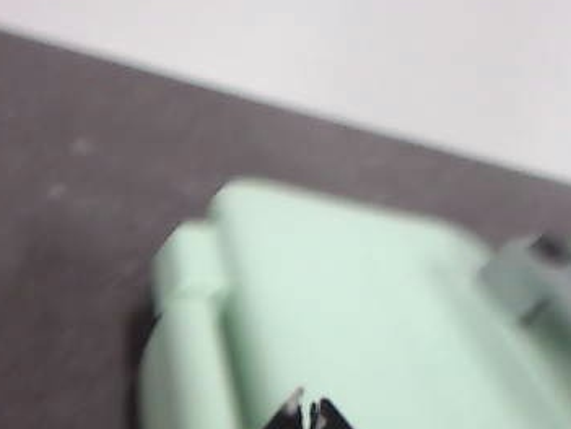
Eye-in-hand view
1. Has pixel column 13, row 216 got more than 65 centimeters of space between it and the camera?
Nope
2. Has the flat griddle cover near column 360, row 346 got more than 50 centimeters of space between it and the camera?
Nope
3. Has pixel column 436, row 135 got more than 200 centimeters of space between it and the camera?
Nope
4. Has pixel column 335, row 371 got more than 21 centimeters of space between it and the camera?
Yep
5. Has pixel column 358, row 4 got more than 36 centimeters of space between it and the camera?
Yep
